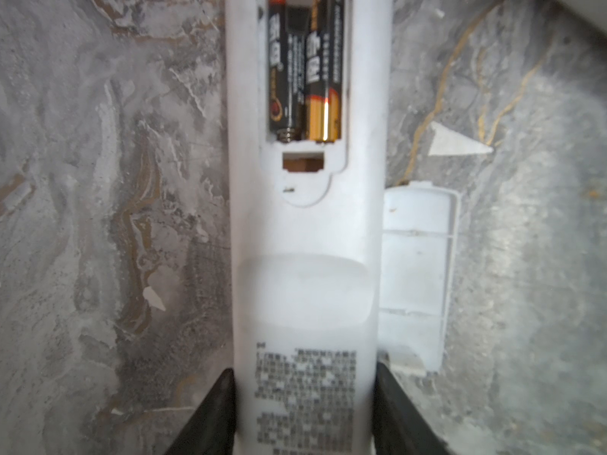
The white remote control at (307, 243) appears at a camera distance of 75mm.
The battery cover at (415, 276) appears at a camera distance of 89mm.
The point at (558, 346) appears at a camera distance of 83mm.
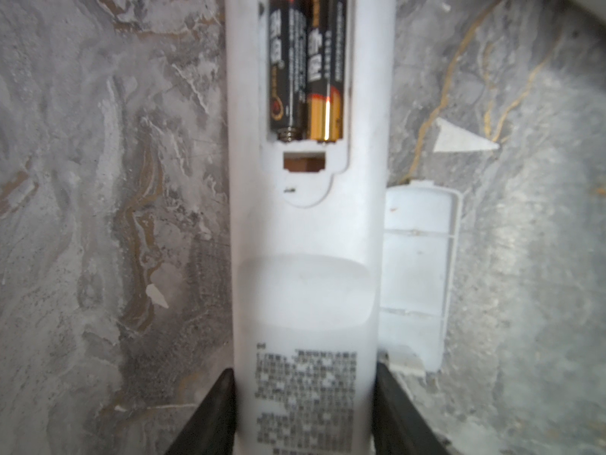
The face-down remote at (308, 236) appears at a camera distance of 75mm.
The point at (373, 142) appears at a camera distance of 72mm.
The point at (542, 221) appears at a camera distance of 80mm.
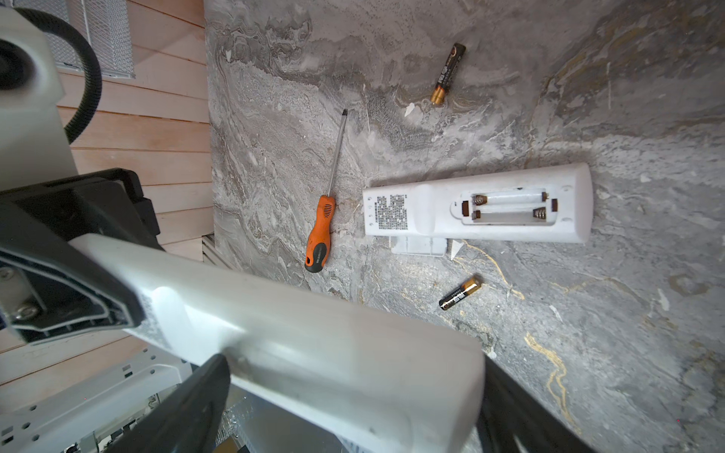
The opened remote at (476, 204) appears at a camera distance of 203mm.
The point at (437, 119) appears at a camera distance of 230mm.
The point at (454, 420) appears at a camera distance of 61mm.
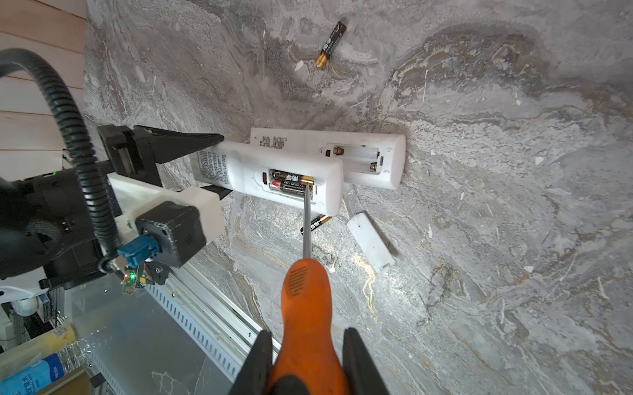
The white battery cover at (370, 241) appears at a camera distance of 275mm.
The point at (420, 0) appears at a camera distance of 231mm.
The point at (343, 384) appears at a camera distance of 68mm.
